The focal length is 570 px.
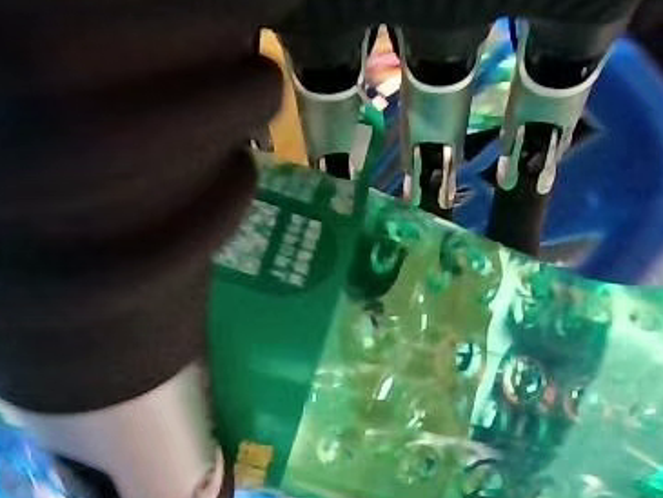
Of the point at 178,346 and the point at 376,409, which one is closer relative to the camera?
the point at 178,346

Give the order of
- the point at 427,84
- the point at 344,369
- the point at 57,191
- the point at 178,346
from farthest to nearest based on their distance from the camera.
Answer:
the point at 427,84 > the point at 344,369 > the point at 178,346 > the point at 57,191

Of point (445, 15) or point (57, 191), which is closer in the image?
point (57, 191)

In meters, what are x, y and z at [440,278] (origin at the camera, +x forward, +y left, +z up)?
(0.107, -0.020, -0.006)

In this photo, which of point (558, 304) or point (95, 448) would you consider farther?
point (558, 304)

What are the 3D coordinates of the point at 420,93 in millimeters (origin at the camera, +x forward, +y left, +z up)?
(145, -21, 36)

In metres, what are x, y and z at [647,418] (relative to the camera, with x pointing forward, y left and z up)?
(0.105, -0.060, -0.032)

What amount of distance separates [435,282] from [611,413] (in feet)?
0.14

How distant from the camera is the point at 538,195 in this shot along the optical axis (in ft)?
0.52

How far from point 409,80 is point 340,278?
0.06m

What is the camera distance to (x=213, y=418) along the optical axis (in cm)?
9.6

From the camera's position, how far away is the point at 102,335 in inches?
2.43

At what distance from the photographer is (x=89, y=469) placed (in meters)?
0.07

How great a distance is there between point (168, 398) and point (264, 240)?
0.127ft

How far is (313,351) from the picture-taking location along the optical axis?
10.1 centimetres

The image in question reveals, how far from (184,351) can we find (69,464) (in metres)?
0.02

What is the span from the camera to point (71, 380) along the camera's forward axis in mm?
65

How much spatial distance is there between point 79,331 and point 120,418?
1.6 cm

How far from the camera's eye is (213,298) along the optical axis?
102 millimetres

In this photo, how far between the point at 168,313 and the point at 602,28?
85mm

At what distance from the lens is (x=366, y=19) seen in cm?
8.1

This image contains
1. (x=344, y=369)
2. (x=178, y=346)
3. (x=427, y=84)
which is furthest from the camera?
(x=427, y=84)

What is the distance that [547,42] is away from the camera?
0.385ft
